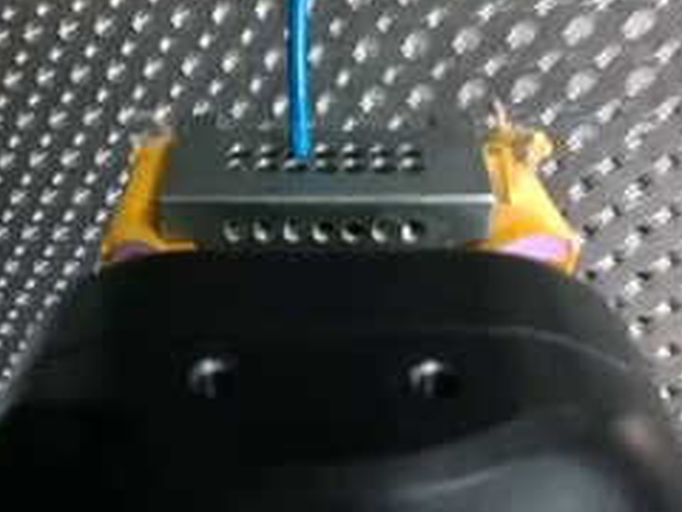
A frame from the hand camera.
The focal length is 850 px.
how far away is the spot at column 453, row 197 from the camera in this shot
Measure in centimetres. About 12.0 centimetres
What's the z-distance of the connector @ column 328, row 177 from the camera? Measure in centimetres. About 12.3 centimetres
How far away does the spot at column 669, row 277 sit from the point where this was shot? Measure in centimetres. About 34.1 centimetres
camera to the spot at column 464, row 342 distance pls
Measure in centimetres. About 8.3 centimetres
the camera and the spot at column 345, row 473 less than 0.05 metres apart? No
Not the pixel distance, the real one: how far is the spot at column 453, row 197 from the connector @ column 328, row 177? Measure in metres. About 0.018 metres
